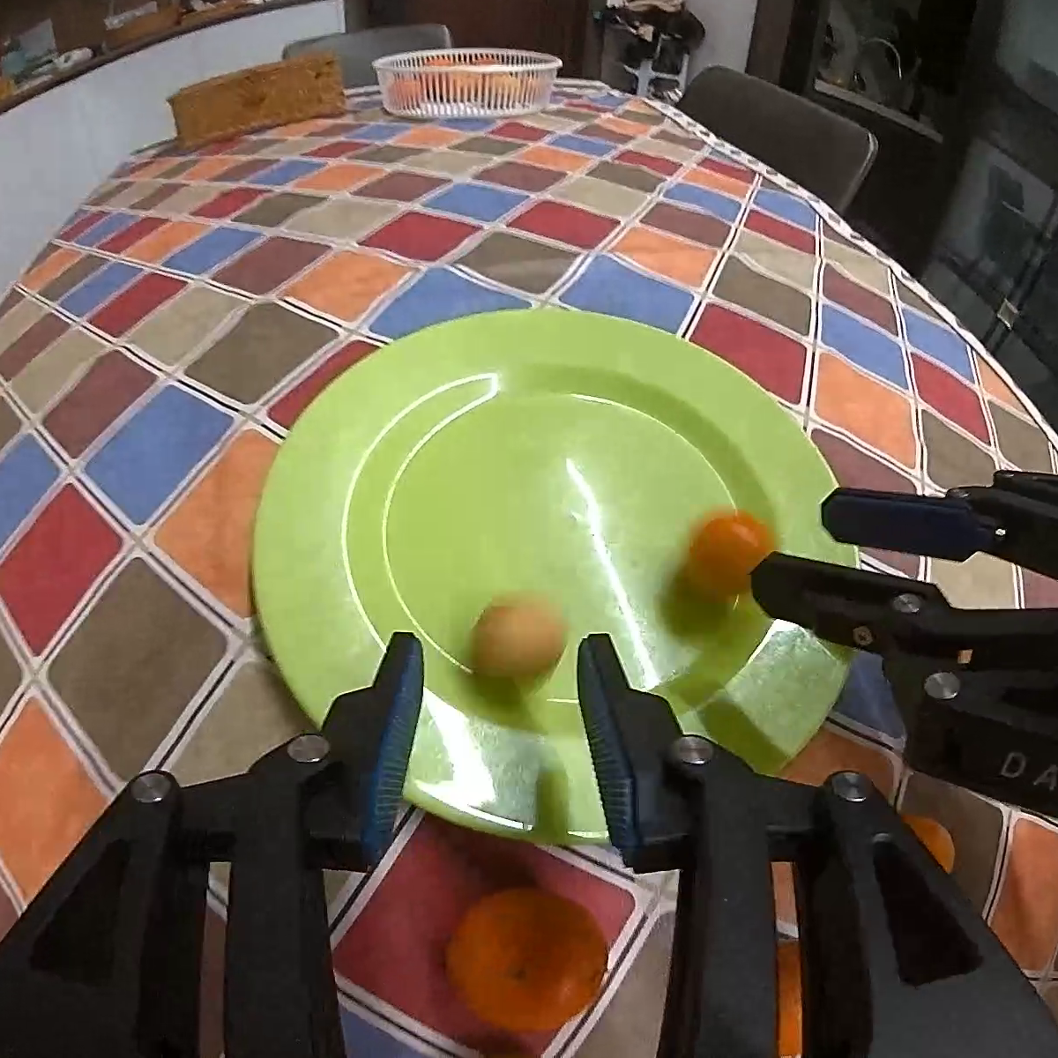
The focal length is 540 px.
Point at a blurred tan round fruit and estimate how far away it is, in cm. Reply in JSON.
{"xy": [517, 637], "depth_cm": 14.6}
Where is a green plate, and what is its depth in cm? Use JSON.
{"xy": [419, 459], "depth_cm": 20.7}
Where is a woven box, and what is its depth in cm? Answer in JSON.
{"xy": [257, 95], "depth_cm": 52.8}
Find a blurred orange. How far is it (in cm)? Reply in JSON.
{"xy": [725, 540], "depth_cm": 16.8}
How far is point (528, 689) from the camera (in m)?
0.156
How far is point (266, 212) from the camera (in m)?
0.373
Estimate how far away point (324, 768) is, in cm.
7.3
